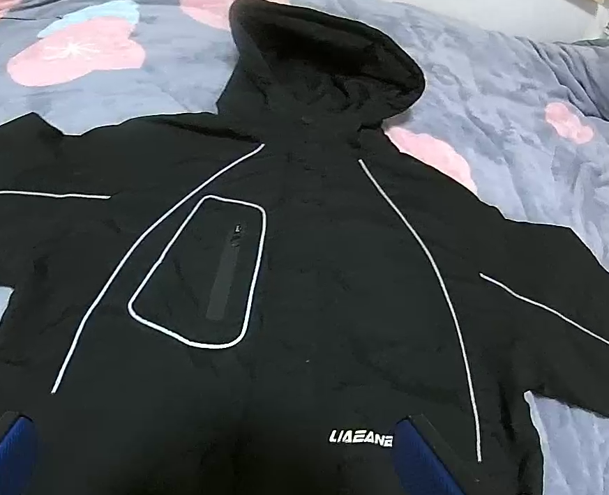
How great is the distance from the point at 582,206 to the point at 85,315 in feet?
2.329

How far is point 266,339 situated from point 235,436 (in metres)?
0.090

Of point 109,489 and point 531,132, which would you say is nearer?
point 109,489

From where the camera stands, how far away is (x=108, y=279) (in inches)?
14.21

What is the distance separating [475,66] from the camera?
73.2 cm

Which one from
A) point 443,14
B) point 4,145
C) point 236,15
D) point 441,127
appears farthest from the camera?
point 443,14

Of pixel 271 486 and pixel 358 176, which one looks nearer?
pixel 271 486

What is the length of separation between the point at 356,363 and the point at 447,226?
209 millimetres

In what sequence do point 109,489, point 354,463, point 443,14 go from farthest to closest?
point 443,14 → point 354,463 → point 109,489

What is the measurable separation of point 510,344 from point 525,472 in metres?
0.133

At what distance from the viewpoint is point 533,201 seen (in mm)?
568

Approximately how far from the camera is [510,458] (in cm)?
34.0

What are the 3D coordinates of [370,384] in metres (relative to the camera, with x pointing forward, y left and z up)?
(0.359, -0.061, -0.117)

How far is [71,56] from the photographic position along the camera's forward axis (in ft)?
1.853

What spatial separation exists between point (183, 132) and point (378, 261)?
0.882 ft

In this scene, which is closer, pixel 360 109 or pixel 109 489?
pixel 109 489

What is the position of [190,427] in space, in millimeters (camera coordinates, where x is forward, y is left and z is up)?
(305, 86, -140)

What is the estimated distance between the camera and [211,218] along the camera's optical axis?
42.7 cm

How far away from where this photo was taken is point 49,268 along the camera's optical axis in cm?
34.9

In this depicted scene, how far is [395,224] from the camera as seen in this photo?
0.469 metres

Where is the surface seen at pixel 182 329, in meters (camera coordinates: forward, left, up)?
(0.352, 0.104, -0.070)

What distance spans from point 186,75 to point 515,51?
68.3cm

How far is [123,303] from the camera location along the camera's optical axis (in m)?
0.352
